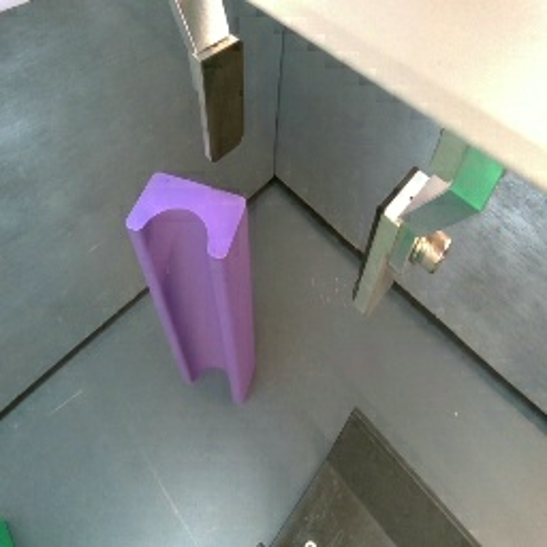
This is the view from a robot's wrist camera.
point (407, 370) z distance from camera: 30.3 cm
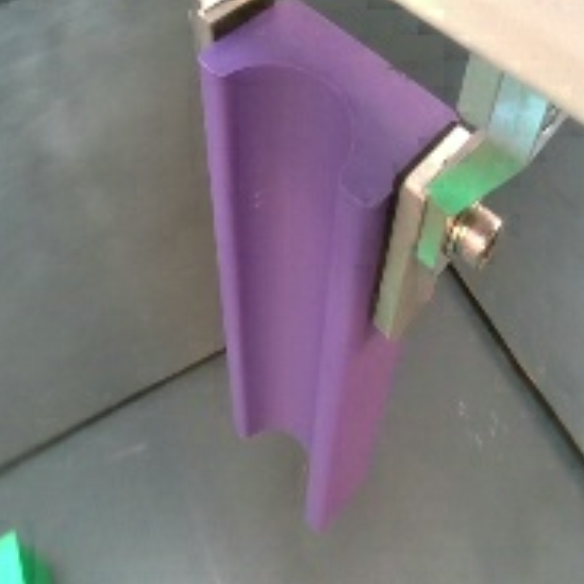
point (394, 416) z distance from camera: 36.4 cm
